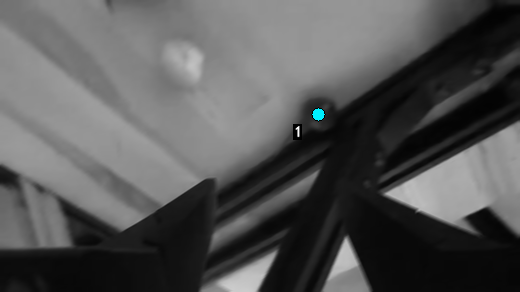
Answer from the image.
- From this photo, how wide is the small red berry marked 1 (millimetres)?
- 22 mm.
